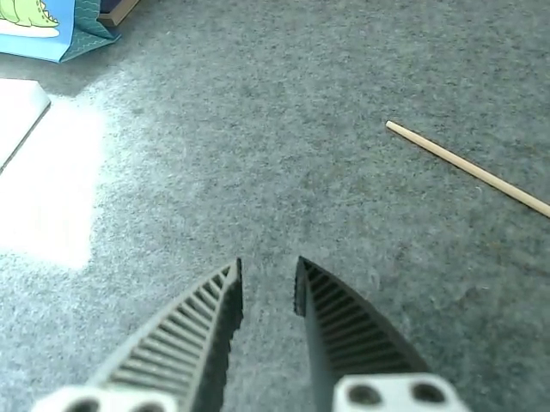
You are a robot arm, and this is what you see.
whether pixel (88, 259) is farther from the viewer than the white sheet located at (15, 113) No
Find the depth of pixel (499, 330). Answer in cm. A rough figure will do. Around 20 cm.
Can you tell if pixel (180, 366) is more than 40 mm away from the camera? Yes
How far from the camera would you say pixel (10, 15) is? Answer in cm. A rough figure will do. Somewhere near 36 cm.
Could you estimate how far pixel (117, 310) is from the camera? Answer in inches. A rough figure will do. 9 in from the camera.
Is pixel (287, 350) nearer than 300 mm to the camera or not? Yes
